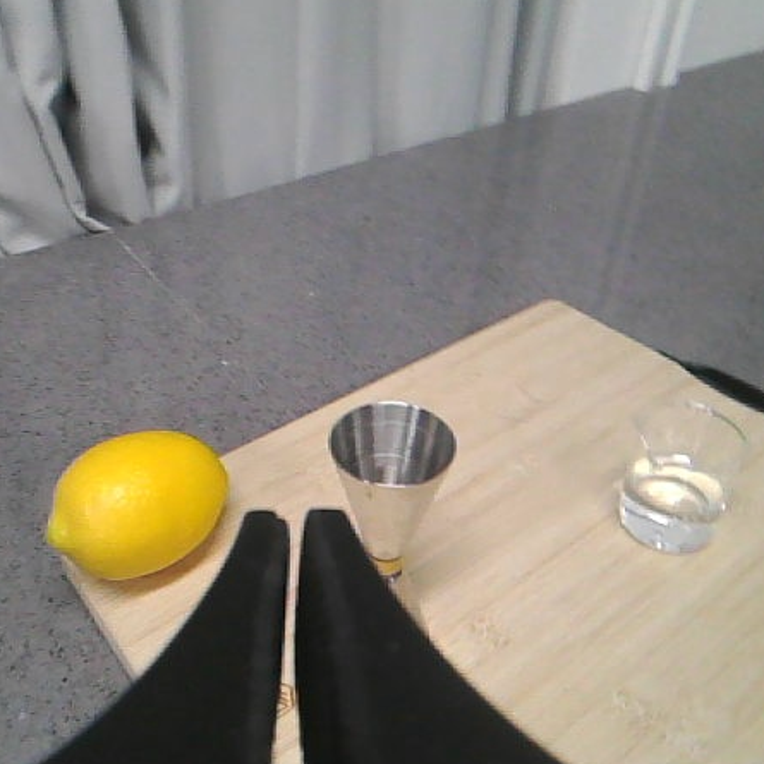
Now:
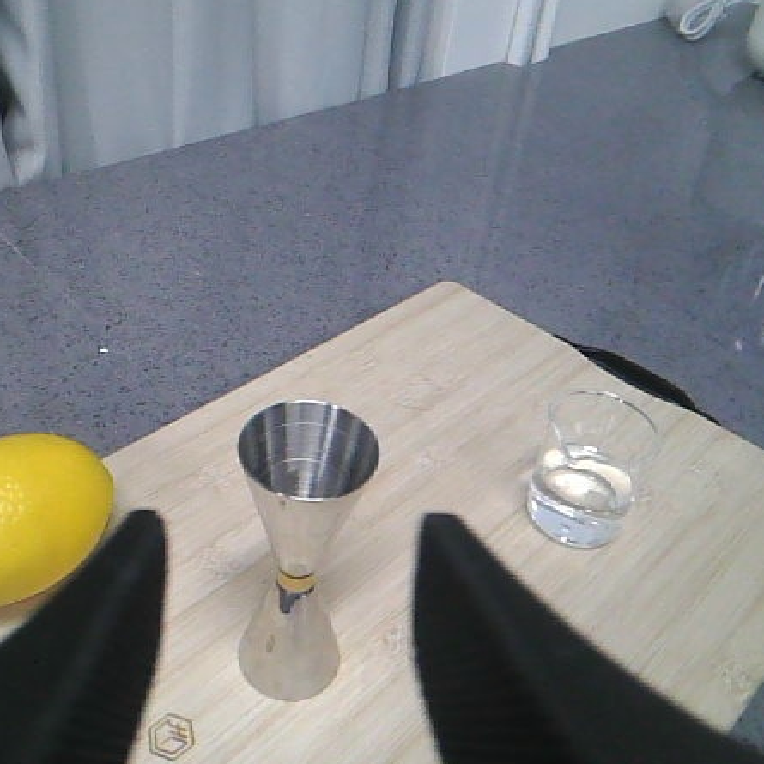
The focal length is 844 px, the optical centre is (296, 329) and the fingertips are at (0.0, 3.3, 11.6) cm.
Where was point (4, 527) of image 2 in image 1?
[134, 508]
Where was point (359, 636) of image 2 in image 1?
[448, 622]
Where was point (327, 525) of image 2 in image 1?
[409, 511]
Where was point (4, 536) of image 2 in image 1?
[133, 515]
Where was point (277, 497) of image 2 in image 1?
[364, 484]
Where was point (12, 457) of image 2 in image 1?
[143, 451]
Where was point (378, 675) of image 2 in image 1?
[465, 658]
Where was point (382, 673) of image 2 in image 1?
[468, 656]
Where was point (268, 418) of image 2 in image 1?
[357, 417]
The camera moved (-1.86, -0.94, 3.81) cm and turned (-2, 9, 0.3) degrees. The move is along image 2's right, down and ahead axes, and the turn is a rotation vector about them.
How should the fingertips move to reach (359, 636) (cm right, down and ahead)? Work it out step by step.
Match in image 1: (448, 622)
Lens distortion: small
Without the rotation = (448, 622) rotated by (2, -9, -0.3) degrees = (314, 585)
Disparity in y = 585 - 636 = -51 px
Pixels from centre = 585 - 329 = 256 px
Depth = (focal length * move down - pixels from centre * move ahead) / disparity = (844 * (-0.94) - 256 * 3.81) / (-51) = (-793.36 - 975.36) / (-51) = -1768.72 / (-51) = 34.7 cm
Right of the camera = (x - centre x) * depth / focal length = (359 - 296) * 34.7 / 844 = 2.6 cm
Down from the camera = (y - centre y) * depth / focal length = (636 - 329) * 34.7 / 844 = 12.6 cm
From the fingertips = (right, down, depth) - fingertips = (2.6, 12.6, 34.7) - (0.0, 3.3, 11.6) = (2.6, 9.3, 23.1) cm
Would the fingertips close on that exact spot? no
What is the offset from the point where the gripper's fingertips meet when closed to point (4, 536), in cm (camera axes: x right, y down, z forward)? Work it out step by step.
Match in image 1: (133, 515)
Lens distortion: small
Without the rotation = (133, 515) rotated by (2, -9, -0.3) degrees = (-7, 493)
Disparity in y = 493 - 536 = -43 px
Pixels from centre = 493 - 329 = 164 px
Depth = (focal length * move down - pixels from centre * move ahead) / disparity = (844 * (-0.94) - 164 * 3.81) / (-43) = (-793.36 - 624.84) / (-43) = -1418.2 / (-43) = 33.0 cm
Right of the camera = (x - centre x) * depth / focal length = (4 - 296) * 33.0 / 844 = -11.4 cm
Down from the camera = (y - centre y) * depth / focal length = (536 - 329) * 33.0 / 844 = 8.1 cm
From the fingertips = (right, down, depth) - fingertips = (-11.4, 8.1, 33.0) - (0.0, 3.3, 11.6) = (-11.4, 4.8, 21.4) cm
Would the fingertips close on that exact spot? no
